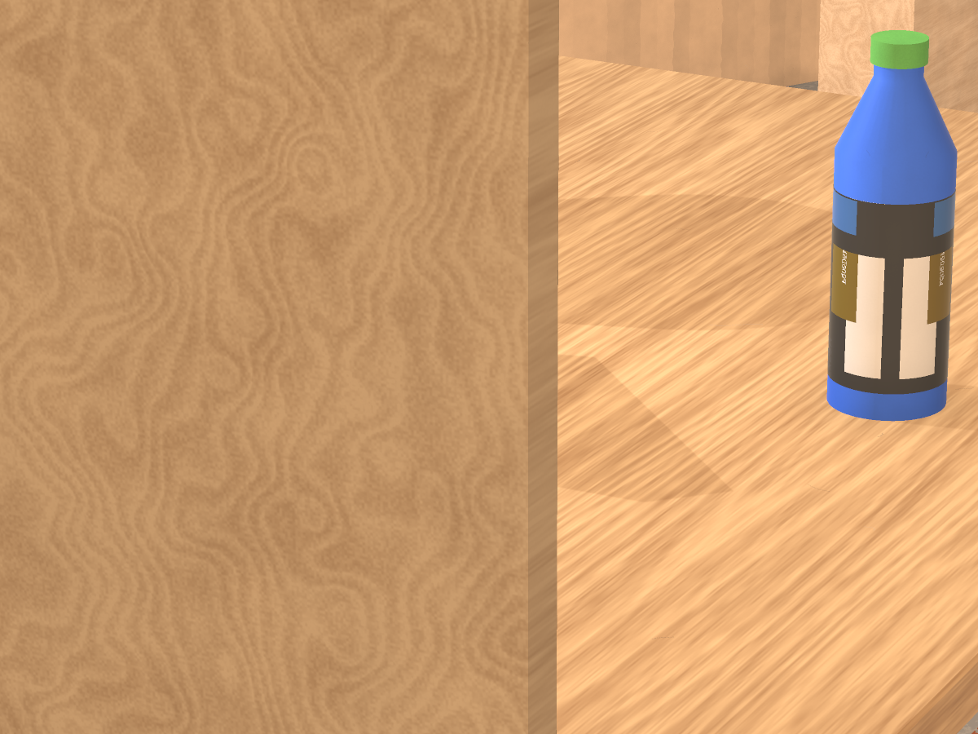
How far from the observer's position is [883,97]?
5.926 ft

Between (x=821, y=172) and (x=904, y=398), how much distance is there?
0.454 m

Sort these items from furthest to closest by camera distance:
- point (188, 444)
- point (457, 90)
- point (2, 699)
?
point (2, 699) > point (188, 444) > point (457, 90)

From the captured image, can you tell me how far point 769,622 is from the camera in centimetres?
160.4

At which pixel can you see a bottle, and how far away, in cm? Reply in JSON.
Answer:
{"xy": [892, 243], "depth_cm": 181.4}

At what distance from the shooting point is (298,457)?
3.789 ft

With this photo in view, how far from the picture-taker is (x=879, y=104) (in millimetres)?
1807

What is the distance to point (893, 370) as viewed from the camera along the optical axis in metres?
1.838

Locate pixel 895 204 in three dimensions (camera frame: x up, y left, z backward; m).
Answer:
(0.084, -0.210, -1.807)

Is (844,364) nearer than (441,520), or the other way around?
(441,520)

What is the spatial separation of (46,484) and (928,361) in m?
0.740

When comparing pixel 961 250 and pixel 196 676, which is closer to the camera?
pixel 196 676

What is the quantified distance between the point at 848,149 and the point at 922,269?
0.074 meters

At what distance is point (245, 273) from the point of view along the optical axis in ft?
3.748

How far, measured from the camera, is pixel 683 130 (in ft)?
7.775

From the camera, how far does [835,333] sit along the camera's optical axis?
6.076 ft

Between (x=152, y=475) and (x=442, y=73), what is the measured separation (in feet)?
0.633

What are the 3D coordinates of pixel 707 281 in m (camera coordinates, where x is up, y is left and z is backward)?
(0.050, -0.129, -2.066)
